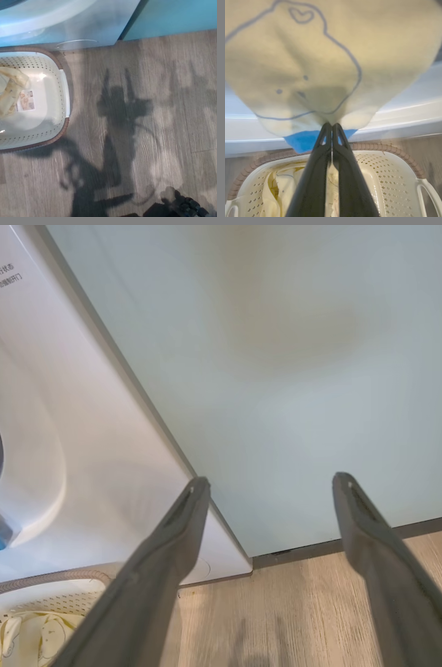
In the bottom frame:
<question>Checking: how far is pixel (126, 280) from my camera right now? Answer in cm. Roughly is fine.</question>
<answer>21 centimeters</answer>
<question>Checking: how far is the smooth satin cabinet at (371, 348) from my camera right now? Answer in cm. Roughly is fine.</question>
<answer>23 centimeters</answer>
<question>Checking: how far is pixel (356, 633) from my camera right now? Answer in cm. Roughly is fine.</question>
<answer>40 centimeters</answer>
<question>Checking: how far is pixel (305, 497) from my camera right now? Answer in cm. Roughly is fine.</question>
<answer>36 centimeters</answer>
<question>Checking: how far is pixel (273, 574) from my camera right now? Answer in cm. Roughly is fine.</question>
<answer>51 centimeters</answer>
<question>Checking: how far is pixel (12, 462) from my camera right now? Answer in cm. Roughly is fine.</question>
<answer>36 centimeters</answer>
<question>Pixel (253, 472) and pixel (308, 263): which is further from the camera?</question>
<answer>pixel (253, 472)</answer>
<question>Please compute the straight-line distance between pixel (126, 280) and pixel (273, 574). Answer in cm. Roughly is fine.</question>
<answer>48 centimeters</answer>
